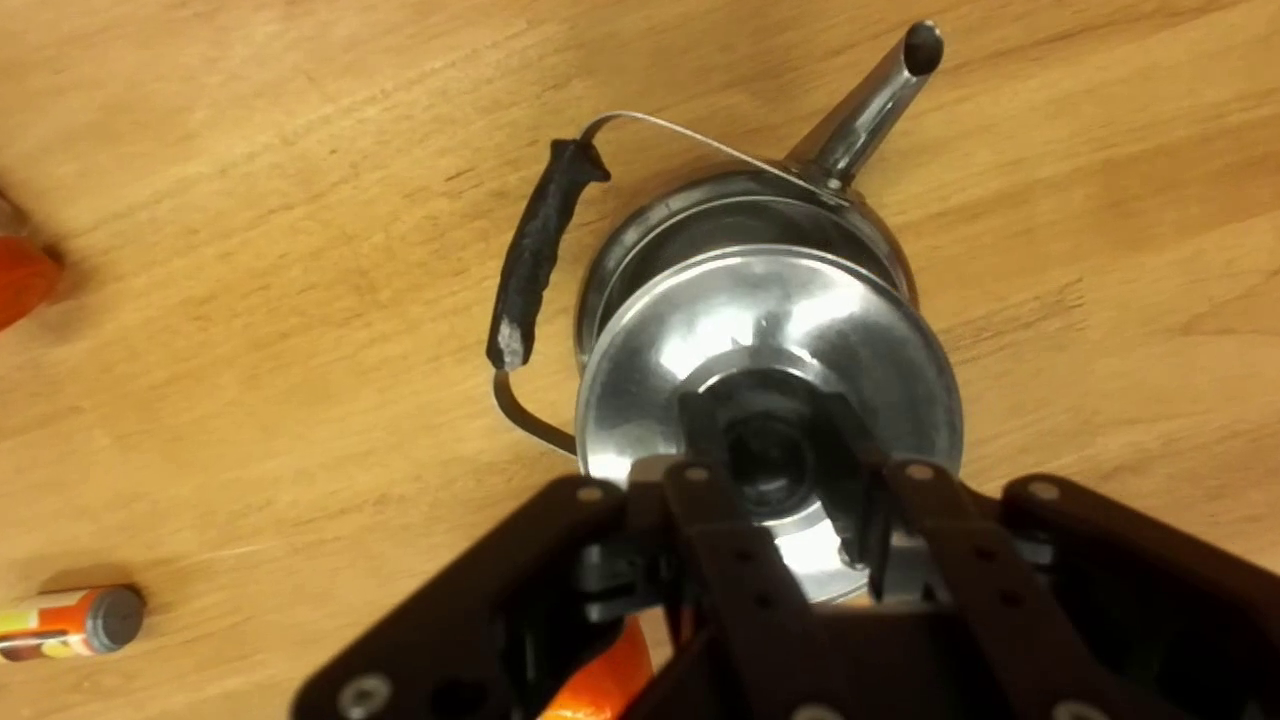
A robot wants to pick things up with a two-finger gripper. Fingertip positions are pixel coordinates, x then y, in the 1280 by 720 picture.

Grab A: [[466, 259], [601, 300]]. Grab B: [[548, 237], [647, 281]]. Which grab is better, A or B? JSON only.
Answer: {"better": "A", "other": "finger_hits_object"}

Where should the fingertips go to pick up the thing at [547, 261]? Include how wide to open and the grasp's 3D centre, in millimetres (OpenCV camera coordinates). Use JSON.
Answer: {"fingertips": [[491, 226], [594, 265]], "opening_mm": 37, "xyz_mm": [-34, -41, 253]}

